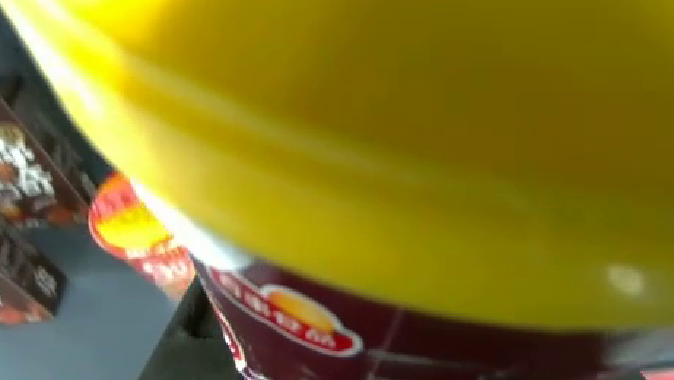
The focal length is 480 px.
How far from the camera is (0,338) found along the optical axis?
1.250 ft

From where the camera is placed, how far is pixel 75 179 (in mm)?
430

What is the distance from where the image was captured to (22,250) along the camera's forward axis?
0.362 m

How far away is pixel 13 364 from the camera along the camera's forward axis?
364 millimetres

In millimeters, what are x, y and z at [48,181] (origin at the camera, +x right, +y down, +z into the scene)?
(-253, -7, 413)

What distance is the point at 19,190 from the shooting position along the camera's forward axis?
41.4 cm

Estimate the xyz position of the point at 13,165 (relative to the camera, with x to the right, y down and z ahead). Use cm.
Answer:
(-27.0, -2.0, 39.3)

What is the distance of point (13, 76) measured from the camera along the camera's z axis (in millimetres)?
370

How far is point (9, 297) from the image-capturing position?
35.8 cm

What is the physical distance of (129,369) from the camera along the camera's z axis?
0.351 m

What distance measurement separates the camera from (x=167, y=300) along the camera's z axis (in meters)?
0.388

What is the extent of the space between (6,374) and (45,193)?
155 mm

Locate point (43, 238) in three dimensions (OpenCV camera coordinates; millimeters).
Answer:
(-282, 47, 448)
